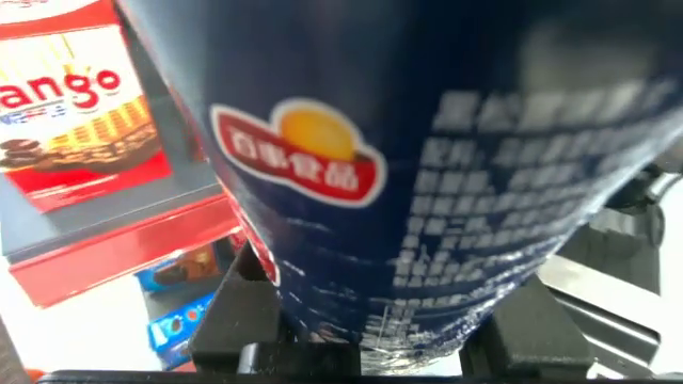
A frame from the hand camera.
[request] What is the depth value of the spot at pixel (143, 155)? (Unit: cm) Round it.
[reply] It's about 27 cm away.
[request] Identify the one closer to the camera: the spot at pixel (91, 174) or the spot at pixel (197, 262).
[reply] The spot at pixel (91, 174) sits closer.
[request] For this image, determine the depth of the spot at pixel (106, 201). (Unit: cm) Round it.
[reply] I'd say 27 cm.
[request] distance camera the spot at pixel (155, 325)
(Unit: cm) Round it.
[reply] Close to 52 cm.
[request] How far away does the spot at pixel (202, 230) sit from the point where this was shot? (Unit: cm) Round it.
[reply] The spot at pixel (202, 230) sits about 30 cm away.
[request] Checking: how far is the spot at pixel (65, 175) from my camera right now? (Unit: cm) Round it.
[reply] 25 cm from the camera.
